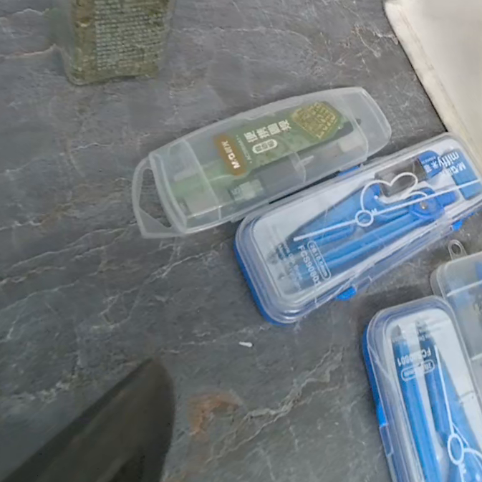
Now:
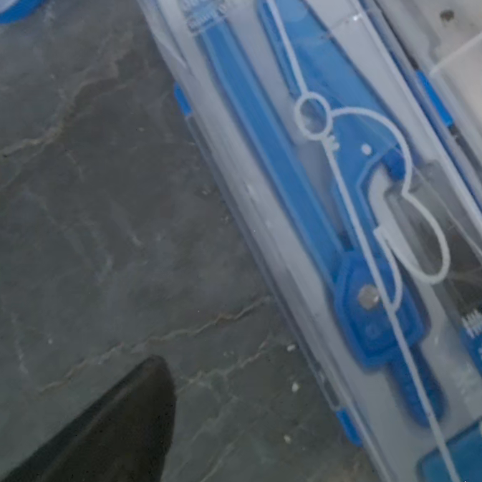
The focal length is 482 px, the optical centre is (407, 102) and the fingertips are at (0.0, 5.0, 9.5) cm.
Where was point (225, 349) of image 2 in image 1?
out of view
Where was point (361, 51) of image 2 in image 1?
[472, 416]
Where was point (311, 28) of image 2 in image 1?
[454, 395]
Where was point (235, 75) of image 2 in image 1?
[420, 411]
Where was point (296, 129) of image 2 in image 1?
[447, 454]
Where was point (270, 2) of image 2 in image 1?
[440, 374]
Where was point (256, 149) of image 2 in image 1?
[422, 459]
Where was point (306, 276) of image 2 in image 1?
out of view
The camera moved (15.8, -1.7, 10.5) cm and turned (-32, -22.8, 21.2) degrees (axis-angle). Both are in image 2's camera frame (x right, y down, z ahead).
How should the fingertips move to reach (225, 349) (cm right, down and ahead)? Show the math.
Same point in image 1: out of view, so can't triangulate
Depth ≈ 12.2 cm
Right of the camera ≈ -4.6 cm
Down from the camera ≈ 5.9 cm
From the fingertips = (right, down, depth) − fingertips = (-4.6, 5.9, 12.2) − (0.0, 5.0, 9.5) = (-4.6, 0.9, 2.7) cm
If I closed now, would that point be between the fingertips? no
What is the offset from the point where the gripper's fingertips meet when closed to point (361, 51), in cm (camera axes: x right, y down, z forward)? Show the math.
Same point in image 1: (472, 416)
Lens distortion: small
With the camera's turn undone = (472, 416) rotated by (32, 22.8, -21.2) degrees = (727, 58)
Disparity in x = 727 − 361 = 366 px
Pixels from centre = 727 − 407 = 320 px
Depth = (focal length × move right − pixels from centre × move ahead) / disparity = (482 × 15.8 − 320 × 10.5) / 366 = (7615.6 − 3360) / 366 = 4255.6 / 366 = 11.6 cm
Right of the camera = (x − centre x) × depth / focal length = (361 − 407) × 11.6 / 482 = -1.1 cm
Down from the camera = (y − centre y) × depth / focal length = (51 − 102) × 11.6 / 482 = -1.2 cm
From the fingertips = (right, down, depth) − fingertips = (-1.1, -1.2, 11.6) − (0.0, 5.0, 9.5) = (-1.1, -6.2, 2.1) cm
If I closed now, would that point be between the fingertips? no
